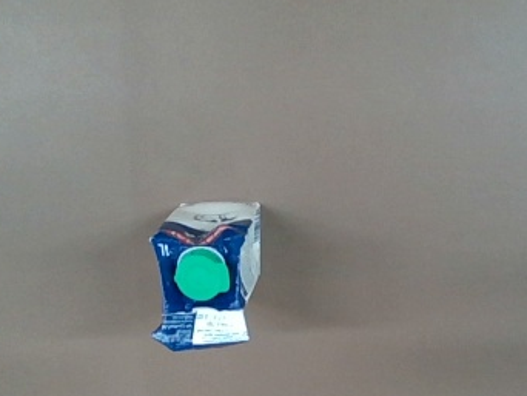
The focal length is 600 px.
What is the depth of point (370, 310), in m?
0.580
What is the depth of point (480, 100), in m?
0.538
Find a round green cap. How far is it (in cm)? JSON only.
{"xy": [202, 278], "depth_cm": 37.2}
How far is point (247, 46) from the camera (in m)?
0.526
